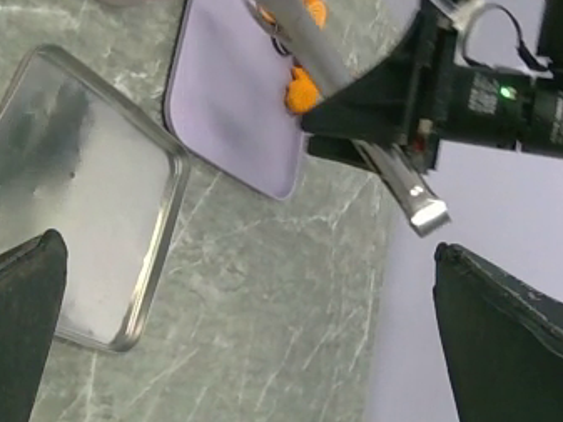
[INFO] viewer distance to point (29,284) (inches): 5.0
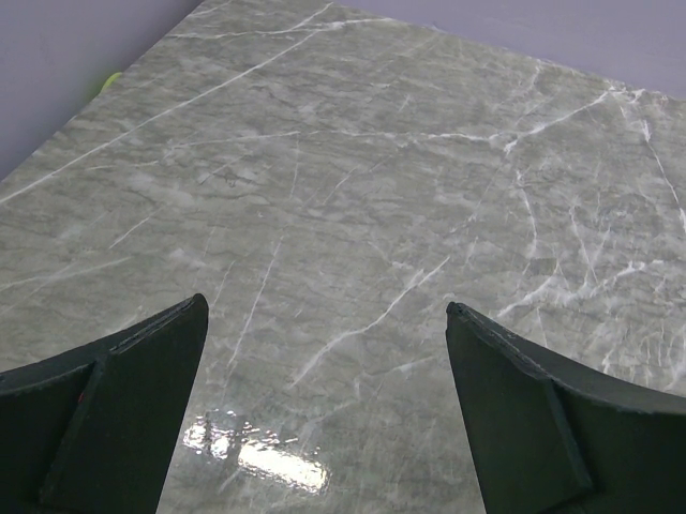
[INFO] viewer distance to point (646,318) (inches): 10.4
